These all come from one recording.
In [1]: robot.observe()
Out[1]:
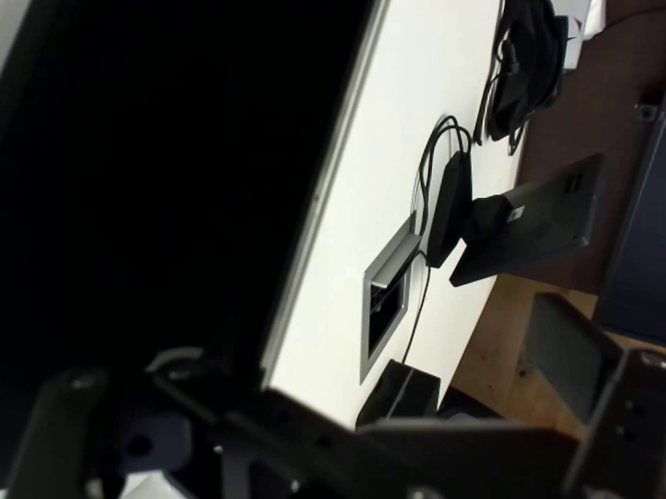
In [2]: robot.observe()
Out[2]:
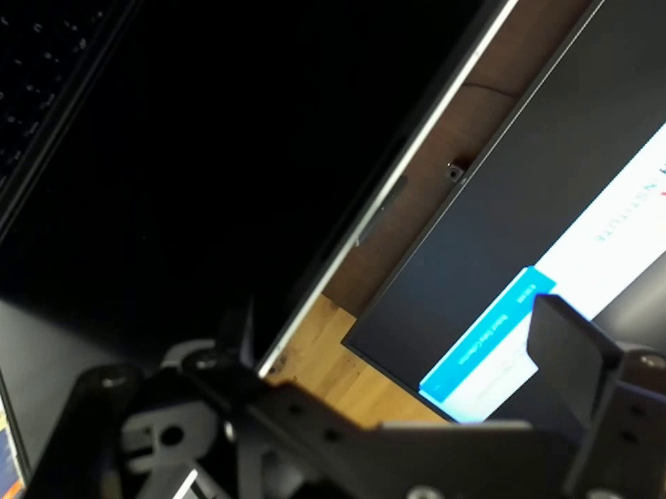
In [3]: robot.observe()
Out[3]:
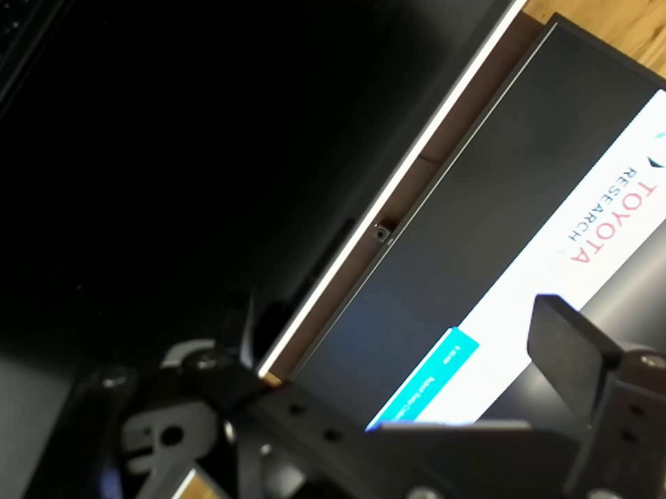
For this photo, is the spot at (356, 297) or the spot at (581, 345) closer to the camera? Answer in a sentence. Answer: Out of the spot at (356, 297) and the spot at (581, 345), closest to the camera is the spot at (581, 345).
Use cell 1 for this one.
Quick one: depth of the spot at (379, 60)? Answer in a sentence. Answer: Looking through the camera, the spot at (379, 60) is about 17.5 inches away.
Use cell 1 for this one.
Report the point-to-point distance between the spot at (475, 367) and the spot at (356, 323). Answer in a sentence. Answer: The spot at (475, 367) and the spot at (356, 323) are 85.3 inches apart.
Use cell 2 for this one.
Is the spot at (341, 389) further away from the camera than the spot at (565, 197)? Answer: Yes
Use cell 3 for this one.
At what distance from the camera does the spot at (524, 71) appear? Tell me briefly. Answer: The depth of the spot at (524, 71) is 48.8 inches.
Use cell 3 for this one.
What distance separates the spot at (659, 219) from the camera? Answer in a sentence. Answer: Judging by eye, the spot at (659, 219) is 47.3 inches from the camera.
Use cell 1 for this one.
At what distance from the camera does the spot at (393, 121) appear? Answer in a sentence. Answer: The camera sees the spot at (393, 121) at a depth of 20.2 inches.
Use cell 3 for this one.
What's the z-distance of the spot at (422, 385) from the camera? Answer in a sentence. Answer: Measured from the camera, the spot at (422, 385) is 55.3 inches away.
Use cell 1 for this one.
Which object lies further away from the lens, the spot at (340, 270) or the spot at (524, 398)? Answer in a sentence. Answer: As for the spot at (340, 270) and the spot at (524, 398), the farther away is the spot at (524, 398).
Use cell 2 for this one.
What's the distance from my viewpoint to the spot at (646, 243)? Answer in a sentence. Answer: The distance between the lens and the spot at (646, 243) is 48.7 inches.
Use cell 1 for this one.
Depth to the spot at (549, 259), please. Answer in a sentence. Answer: Looking through the camera, the spot at (549, 259) is about 25.7 inches away.
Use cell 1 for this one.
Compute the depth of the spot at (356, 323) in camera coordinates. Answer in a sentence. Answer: From where the picture was taken, the spot at (356, 323) is about 22.2 inches away.
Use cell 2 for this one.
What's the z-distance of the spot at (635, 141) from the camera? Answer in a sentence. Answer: The spot at (635, 141) lies at roughly 47.1 inches from the camera.
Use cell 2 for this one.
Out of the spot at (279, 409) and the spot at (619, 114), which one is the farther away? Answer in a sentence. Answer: Ranking the spot at (279, 409) and the spot at (619, 114) by depth, the farther comes out as the spot at (619, 114).
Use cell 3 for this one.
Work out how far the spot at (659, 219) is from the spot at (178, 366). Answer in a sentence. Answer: The actual distance between the spot at (659, 219) and the spot at (178, 366) is close to 52.5 inches.
